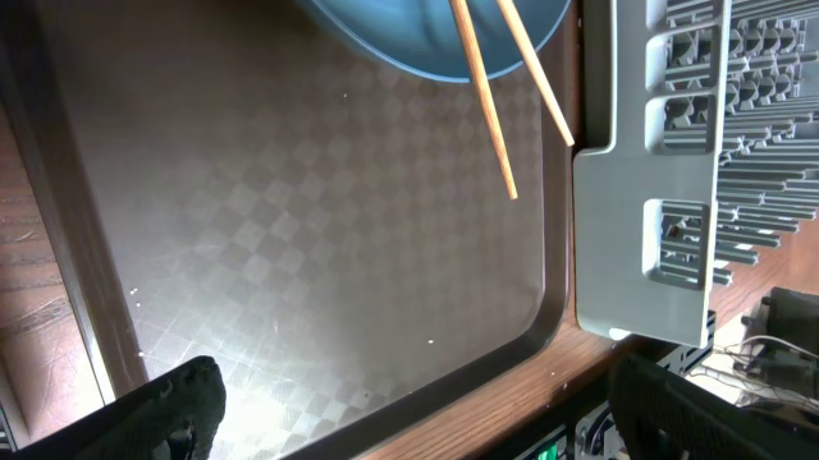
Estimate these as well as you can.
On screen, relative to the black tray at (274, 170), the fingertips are lower.
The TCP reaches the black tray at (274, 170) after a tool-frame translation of 2.6 in left, 0.4 in up and 4.9 in forward.
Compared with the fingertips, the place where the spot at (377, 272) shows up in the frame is higher.
